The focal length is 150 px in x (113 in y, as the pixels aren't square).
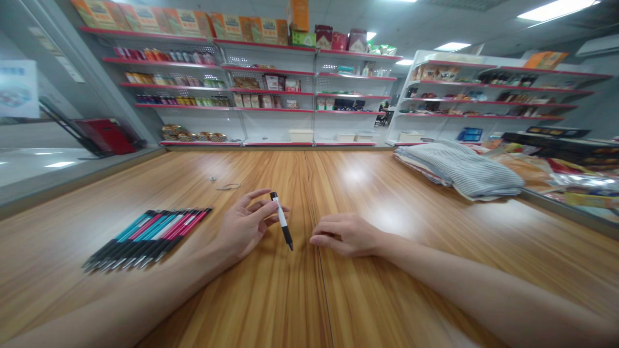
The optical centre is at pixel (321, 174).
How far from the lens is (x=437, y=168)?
483mm

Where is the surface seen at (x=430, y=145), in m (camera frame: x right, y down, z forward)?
(0.423, -0.149, 0.581)

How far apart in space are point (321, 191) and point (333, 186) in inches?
1.84

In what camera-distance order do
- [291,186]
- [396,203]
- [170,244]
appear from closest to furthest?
1. [170,244]
2. [396,203]
3. [291,186]

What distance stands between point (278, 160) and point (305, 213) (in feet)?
1.21

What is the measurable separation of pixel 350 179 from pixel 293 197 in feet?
0.68

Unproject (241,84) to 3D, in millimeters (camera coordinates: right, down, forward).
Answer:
(-1151, -1743, 2168)

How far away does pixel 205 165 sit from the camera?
0.55m

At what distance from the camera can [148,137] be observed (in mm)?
2567

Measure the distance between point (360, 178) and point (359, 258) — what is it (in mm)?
320

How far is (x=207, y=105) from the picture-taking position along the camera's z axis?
2.25 meters

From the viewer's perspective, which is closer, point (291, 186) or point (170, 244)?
point (170, 244)

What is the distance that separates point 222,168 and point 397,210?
22.53 inches

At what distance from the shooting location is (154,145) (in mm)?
2605

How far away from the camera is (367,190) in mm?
440

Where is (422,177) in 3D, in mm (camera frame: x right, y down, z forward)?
(359, 11, 535)

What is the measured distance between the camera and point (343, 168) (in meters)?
0.59

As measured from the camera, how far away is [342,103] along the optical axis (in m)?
2.47

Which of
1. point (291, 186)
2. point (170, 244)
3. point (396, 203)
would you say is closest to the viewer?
point (170, 244)

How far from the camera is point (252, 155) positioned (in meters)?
0.66

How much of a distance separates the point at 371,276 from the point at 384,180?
1.168 feet
